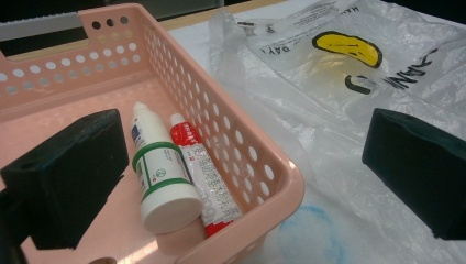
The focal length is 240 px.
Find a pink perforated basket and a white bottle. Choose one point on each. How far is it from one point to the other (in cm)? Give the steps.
Pink perforated basket: at (131, 67), depth ≈ 30.5 cm
White bottle: at (172, 204), depth ≈ 15.1 cm
Gap across the image ≈ 15.8 cm
Depth gap = 30.5 - 15.1 = 15.4 cm
Distance = √(gap across the image² + depth gap²) = √(15.8² + 15.4²) = 22.1 cm
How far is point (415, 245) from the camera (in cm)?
16.7
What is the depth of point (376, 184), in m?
0.201
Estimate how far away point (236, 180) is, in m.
0.175
